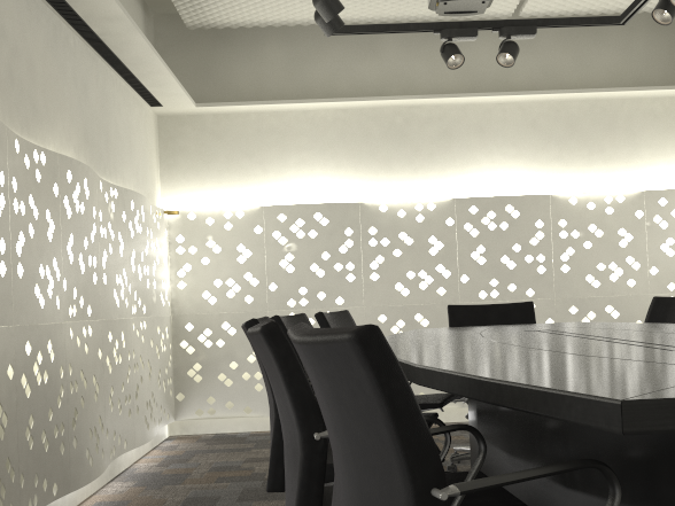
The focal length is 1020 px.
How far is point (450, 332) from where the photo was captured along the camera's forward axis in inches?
153

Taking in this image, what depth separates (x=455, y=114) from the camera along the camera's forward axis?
6502mm

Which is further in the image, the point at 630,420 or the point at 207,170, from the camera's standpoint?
the point at 207,170

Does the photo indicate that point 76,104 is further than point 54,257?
Yes

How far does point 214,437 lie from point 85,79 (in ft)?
8.08

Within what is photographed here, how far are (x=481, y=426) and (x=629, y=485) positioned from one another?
1.01 metres

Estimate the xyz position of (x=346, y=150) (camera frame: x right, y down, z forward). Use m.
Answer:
(0.06, -0.65, 6.49)

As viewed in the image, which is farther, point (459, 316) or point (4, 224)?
point (459, 316)

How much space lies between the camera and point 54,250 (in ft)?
12.6

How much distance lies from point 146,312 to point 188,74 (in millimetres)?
1731

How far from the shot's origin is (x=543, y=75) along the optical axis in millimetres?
6508

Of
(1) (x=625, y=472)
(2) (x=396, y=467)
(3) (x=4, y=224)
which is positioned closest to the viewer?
(2) (x=396, y=467)

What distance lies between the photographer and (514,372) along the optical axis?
1.69 metres

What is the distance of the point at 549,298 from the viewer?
6.30 m

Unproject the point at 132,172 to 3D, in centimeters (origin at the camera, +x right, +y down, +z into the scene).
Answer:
(-112, -44, 566)

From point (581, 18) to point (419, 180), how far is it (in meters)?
1.87

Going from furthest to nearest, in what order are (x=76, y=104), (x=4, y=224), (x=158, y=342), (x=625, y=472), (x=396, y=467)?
(x=158, y=342) > (x=76, y=104) > (x=4, y=224) > (x=625, y=472) > (x=396, y=467)

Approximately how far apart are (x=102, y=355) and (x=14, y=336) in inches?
46.9

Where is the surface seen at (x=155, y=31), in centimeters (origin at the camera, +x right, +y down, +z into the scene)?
(-115, -140, 654)

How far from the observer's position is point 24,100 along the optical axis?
12.4ft

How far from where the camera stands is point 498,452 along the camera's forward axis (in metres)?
2.56

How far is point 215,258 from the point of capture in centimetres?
633

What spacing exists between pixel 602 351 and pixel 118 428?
10.4 ft
